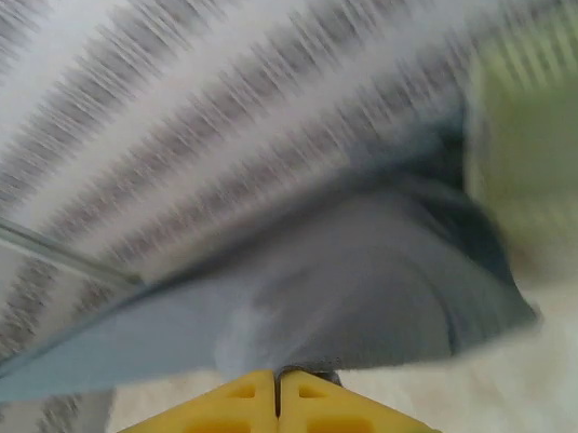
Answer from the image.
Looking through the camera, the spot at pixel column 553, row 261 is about 406 millimetres away.
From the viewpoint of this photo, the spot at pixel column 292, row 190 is 727 millimetres away.
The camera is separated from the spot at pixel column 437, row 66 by 522 millimetres.
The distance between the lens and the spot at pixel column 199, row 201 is 764 millimetres.
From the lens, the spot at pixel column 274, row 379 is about 83 millimetres away.
